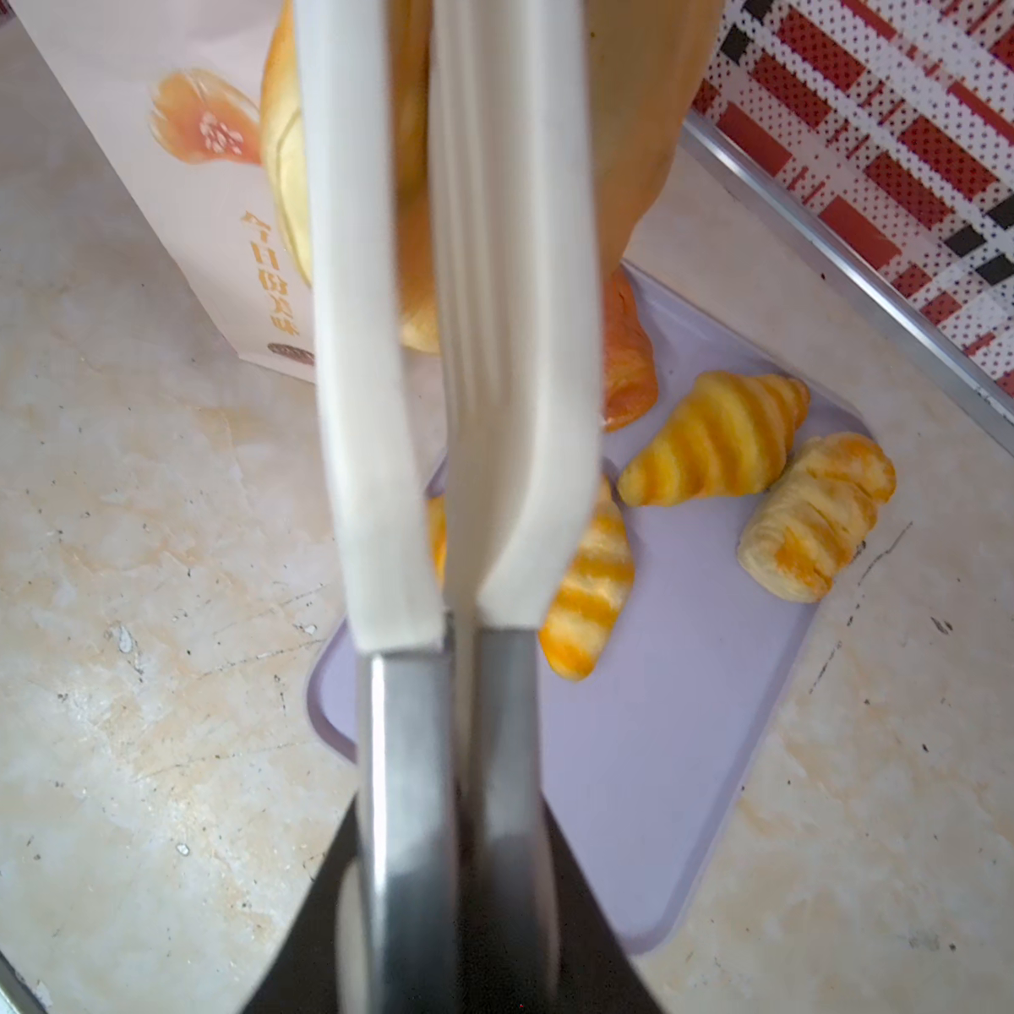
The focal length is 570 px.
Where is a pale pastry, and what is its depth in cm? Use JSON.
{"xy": [814, 519], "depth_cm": 36.0}
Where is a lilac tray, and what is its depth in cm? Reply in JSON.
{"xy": [651, 733], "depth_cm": 37.2}
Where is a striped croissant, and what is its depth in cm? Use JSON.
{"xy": [718, 452], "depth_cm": 36.9}
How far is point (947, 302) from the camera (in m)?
0.46
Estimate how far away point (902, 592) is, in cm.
40.5
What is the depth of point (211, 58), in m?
0.17
